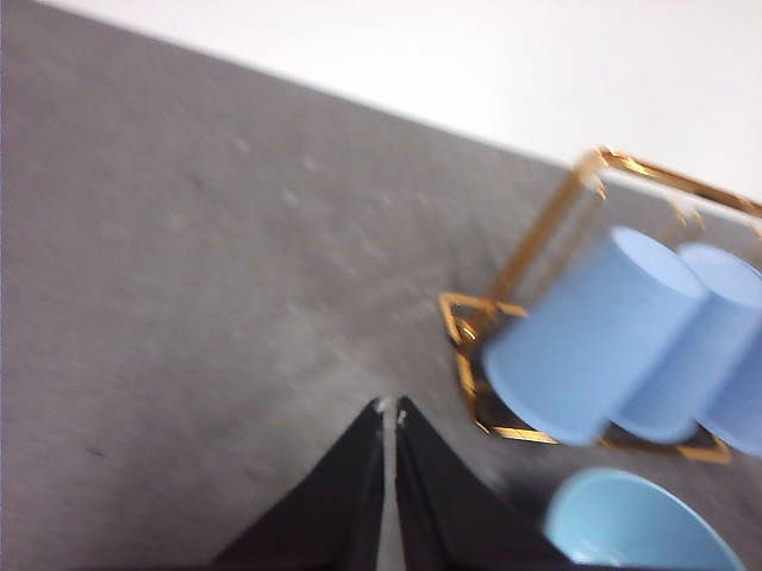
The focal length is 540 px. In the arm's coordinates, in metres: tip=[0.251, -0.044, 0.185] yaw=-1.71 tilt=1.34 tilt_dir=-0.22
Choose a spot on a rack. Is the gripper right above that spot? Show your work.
Rack: pixel (538, 238)
Where the gripper would land: below the picture
Error right in the picture ~ 0.111 m
Error up in the picture ~ 0.211 m
Picture right, in the arm's axes = (cos(yaw), sin(yaw)) = (cos(-1.71), sin(-1.71)) = (-0.139, -0.990)
Picture up, in the arm's axes = (-sin(yaw), cos(yaw)) = (0.990, -0.139)
Move = error right * picture right + error up * picture up = 0.111 * (-0.139, -0.990) + 0.211 * (0.990, -0.139) = (0.193, -0.139) m
Goal = tip + move = (0.251, -0.044) + (0.193, -0.139) = (0.444, -0.183) m
Distance to move = sqrt(0.193**2 + (-0.139)**2) = 0.238 m
Lined up (within 0.02 m)? 0.238 >= 0.02, so no
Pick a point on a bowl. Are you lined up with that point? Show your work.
Bowl: pixel (637, 524)
Where the gripper would land: below the picture
Error right in the picture ~ 0.189 m
Error up in the picture ~ 0.087 m
Picture right, in the arm's axes = (cos(yaw), sin(yaw)) = (cos(-1.71), sin(-1.71)) = (-0.139, -0.990)
Picture up, in the arm's axes = (-sin(yaw), cos(yaw)) = (0.990, -0.139)
Move = error right * picture right + error up * picture up = 0.189 * (-0.139, -0.990) + 0.087 * (0.990, -0.139) = (0.060, -0.199) m
Goal = tip + move = (0.251, -0.044) + (0.060, -0.199) = (0.311, -0.243) m
Distance to move = sqrt(0.060**2 + (-0.199)**2) = 0.208 m
Lined up (within 0.02 m)? 0.208 >= 0.02, so no
